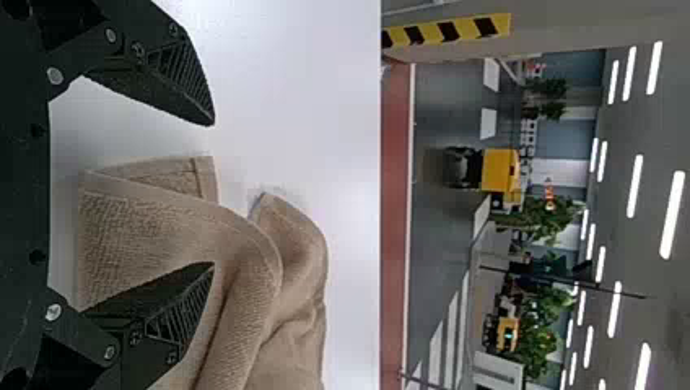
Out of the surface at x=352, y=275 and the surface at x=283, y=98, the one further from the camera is the surface at x=352, y=275.
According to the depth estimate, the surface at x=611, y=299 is 7.53 m from the camera.
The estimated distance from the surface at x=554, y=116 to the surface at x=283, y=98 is 14.75 m.
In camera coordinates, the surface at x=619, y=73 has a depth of 9.21 m.
